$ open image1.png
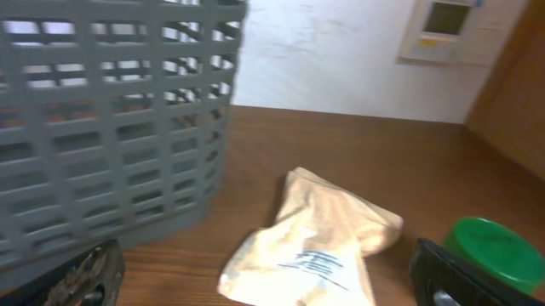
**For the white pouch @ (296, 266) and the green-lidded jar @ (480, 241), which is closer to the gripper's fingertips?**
the white pouch

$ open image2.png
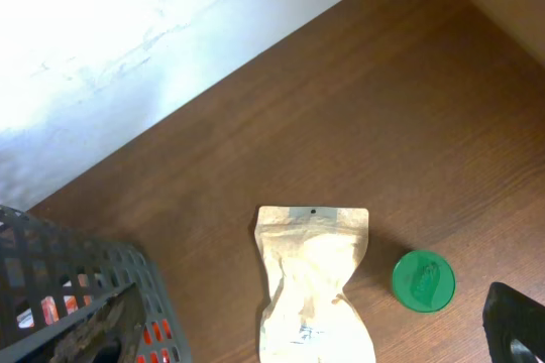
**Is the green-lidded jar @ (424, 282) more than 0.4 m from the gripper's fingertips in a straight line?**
nope

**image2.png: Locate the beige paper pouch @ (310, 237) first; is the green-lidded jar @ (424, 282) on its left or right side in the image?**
right

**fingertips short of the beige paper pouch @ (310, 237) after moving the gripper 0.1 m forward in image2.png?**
yep

